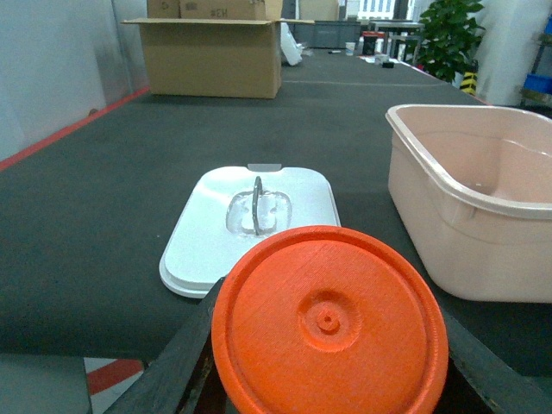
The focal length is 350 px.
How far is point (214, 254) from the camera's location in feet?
1.467

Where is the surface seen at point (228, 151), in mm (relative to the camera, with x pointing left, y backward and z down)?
(122, -793, -144)

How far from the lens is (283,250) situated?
72 mm

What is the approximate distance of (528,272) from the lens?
0.342 m

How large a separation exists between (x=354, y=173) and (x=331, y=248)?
642mm

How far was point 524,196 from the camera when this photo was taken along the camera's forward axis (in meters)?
0.519

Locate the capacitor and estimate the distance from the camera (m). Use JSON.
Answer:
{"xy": [329, 322], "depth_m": 0.066}

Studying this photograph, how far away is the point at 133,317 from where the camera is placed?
1.256 ft

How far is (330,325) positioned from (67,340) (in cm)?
41.4

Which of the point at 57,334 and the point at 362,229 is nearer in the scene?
the point at 57,334

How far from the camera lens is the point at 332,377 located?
61 mm

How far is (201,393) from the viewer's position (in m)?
0.063

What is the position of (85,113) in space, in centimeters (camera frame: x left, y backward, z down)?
(58.2, -102.8, -30.2)

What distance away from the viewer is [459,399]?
0.207 ft

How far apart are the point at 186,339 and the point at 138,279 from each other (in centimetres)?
38.9

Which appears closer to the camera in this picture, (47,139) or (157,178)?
(157,178)

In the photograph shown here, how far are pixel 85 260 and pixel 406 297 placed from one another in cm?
47.3

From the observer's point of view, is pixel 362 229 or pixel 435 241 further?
pixel 362 229
